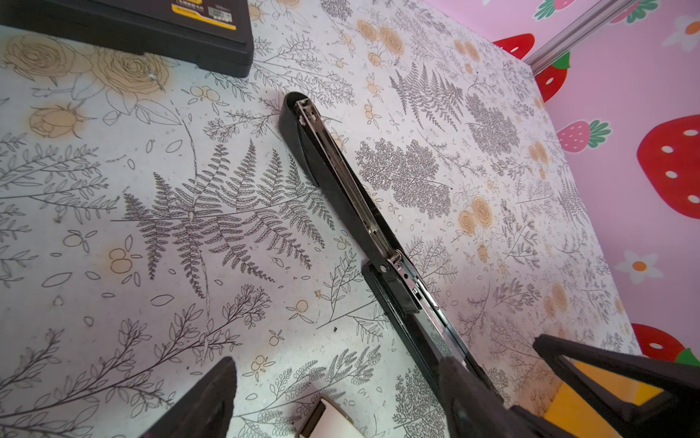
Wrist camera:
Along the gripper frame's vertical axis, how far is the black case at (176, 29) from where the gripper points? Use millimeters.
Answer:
up by 125 mm
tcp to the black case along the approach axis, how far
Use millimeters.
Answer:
approximately 137 mm
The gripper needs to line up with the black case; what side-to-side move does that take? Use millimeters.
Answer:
left by 104 mm
